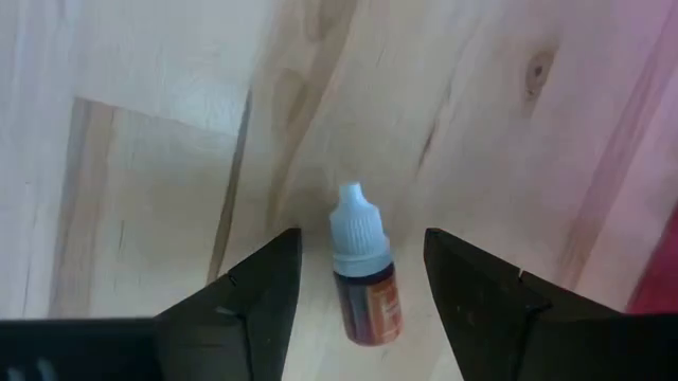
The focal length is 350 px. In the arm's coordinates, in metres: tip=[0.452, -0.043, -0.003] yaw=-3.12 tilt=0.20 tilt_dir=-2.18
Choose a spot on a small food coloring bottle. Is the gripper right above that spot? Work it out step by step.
Small food coloring bottle: at (361, 277)
Where the gripper would land: (370, 249)
Offset right in the image ≈ -0.006 m
Offset up in the image ≈ -0.003 m
Image right, in the arm's axes = (cos(yaw), sin(yaw)) = (cos(-3.12), sin(-3.12)) = (-1.000, -0.022)
Image up, in the arm's axes = (-sin(yaw), cos(yaw)) = (0.022, -1.000)
Move = offset right · image right + offset up · image up = -0.006 · (-1.000, -0.022) + (-0.003) · (0.022, -1.000) = (0.006, 0.003) m
Target = tip + move = (0.452, -0.043) + (0.006, 0.003) = (0.458, -0.040) m
Distance to move = √(0.006² + 0.003²) = 0.007 m
Lined up (within 0.02 m)? 0.007 < 0.02, so yes
